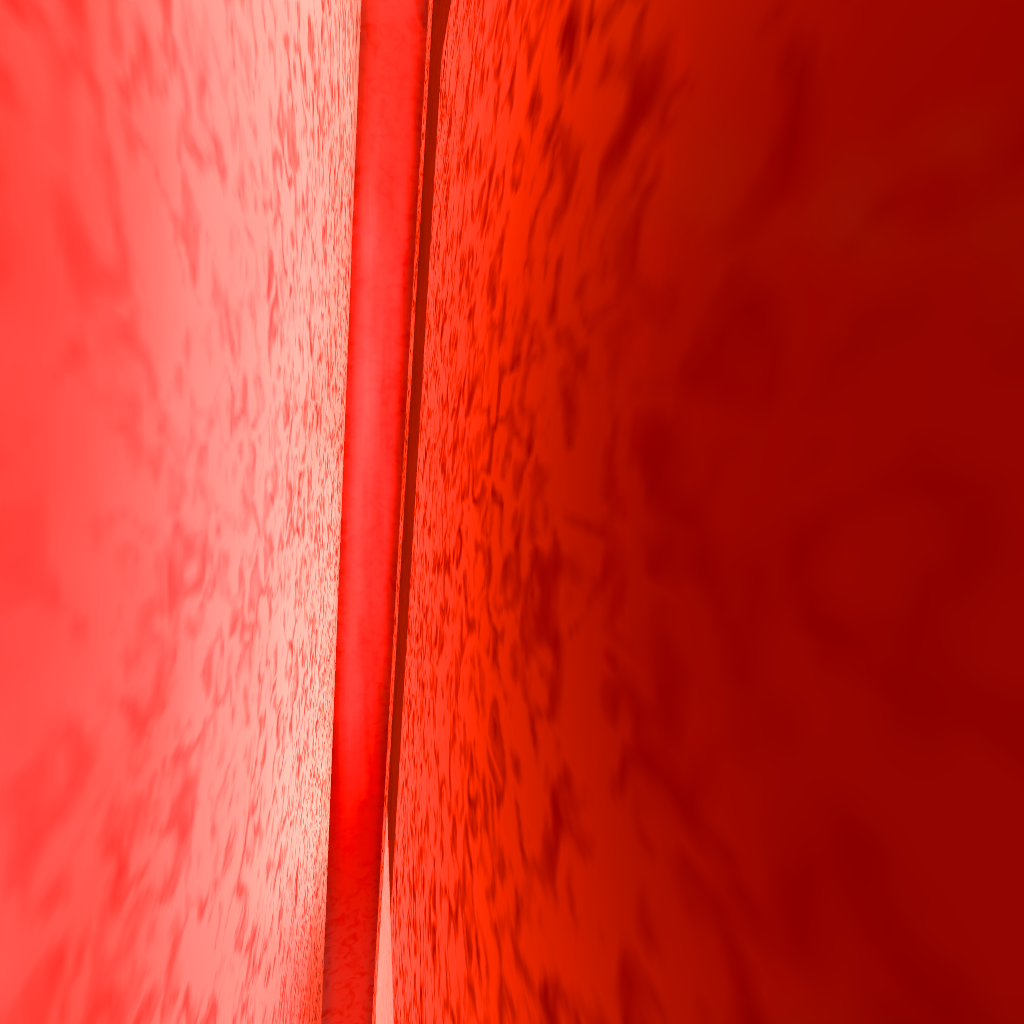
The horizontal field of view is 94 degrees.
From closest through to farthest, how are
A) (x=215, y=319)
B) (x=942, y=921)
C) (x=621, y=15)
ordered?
1. (x=942, y=921)
2. (x=621, y=15)
3. (x=215, y=319)

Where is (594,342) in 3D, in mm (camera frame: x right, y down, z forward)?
(29, -59, 166)

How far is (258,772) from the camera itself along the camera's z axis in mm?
383

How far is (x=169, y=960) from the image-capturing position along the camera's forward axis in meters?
0.214

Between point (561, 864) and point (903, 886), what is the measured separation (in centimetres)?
13.7

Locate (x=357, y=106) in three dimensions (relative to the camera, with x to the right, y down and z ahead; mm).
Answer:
(-362, -951, 1116)

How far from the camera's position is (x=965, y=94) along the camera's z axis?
0.203 ft

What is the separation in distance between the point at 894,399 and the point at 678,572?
58 mm

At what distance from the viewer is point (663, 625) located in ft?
0.393

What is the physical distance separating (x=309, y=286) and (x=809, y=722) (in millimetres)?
597

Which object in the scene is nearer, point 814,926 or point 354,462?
point 814,926

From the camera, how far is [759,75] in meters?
0.097

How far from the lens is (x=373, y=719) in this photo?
1352 mm

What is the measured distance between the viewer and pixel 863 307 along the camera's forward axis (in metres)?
0.074

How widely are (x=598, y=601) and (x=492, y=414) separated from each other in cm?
18.4

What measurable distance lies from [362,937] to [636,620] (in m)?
1.888

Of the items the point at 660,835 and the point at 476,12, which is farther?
the point at 476,12

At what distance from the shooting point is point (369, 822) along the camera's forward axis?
1.396 metres

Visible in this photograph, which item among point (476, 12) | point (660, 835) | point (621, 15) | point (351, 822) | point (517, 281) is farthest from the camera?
point (351, 822)

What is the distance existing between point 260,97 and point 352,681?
4.225ft

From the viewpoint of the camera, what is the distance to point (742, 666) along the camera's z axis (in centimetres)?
9.4

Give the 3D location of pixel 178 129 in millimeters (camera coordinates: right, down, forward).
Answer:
(-129, -147, 183)

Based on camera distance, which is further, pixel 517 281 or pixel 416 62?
pixel 416 62
